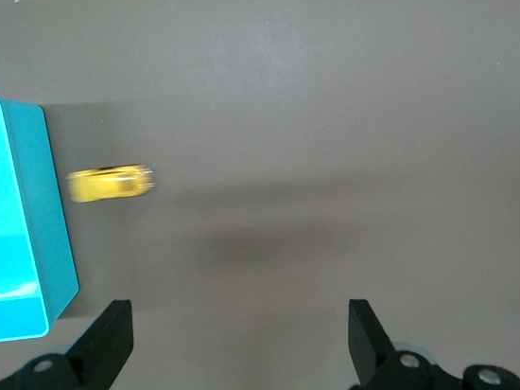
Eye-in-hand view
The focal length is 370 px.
[request] how much to nudge the hand left or right for the yellow beetle car seen at x=130, y=181
Answer in a sentence.
[reply] The left-right offset of the yellow beetle car seen at x=130, y=181 with respect to the end effector is 19.2cm left.
[request] Tool tip moves 20cm along its heading. Still short of the yellow beetle car seen at x=130, y=181 afterwards?
[reply] yes
